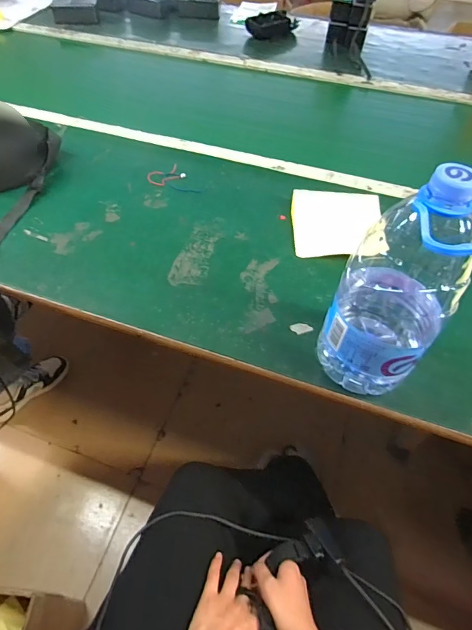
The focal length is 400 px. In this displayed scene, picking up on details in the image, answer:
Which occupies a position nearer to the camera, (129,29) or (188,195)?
(188,195)

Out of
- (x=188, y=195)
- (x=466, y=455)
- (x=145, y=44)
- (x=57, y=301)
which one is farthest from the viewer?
(x=466, y=455)

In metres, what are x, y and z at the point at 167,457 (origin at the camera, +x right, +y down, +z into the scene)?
(-0.205, 0.410, 1.182)

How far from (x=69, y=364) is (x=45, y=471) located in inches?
12.66

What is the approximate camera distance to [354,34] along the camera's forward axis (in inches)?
41.08

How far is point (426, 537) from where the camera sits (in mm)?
1148

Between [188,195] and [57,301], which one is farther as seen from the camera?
[188,195]

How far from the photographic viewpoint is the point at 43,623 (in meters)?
0.67

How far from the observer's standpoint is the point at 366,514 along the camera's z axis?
1211 millimetres

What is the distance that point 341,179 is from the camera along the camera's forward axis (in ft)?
2.33

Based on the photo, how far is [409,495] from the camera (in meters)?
1.20

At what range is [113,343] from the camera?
131.8 cm

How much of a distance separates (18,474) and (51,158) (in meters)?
0.91

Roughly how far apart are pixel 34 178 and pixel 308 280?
1.614 ft

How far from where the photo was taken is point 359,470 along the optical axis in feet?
4.09

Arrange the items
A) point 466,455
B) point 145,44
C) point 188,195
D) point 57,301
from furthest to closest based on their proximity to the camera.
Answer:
point 466,455 → point 145,44 → point 188,195 → point 57,301

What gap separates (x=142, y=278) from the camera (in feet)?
1.80

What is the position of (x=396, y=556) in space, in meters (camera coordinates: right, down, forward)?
(0.440, 0.663, 1.177)

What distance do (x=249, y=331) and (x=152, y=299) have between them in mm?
138

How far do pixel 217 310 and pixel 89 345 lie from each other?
923 millimetres

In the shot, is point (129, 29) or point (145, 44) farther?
point (129, 29)

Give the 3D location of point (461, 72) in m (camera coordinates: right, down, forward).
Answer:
(0.589, -0.637, 1.034)

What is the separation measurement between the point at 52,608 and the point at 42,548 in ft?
1.31
